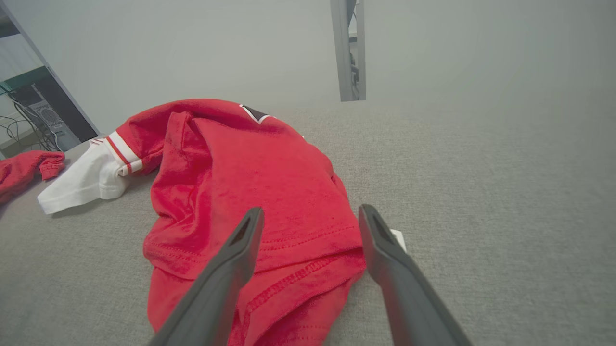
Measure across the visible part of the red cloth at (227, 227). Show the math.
Actual size ≈ 14.2 cm
Edge pixels: (143, 247), (347, 200)
Apparent size = √((347 − 143)² + (247 − 200)²) = 209 px
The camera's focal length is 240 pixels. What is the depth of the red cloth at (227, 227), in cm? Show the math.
Depth = focal length × actual size / apparent size = 240 × 14.2 / 209 = 16.3 cm
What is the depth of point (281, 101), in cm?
67.4
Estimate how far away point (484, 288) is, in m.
0.123
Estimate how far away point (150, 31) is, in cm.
62.0
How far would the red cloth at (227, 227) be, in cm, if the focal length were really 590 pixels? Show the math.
Depth = focal length × actual size / apparent size = 590 × 14.2 / 209 = 40.1 cm
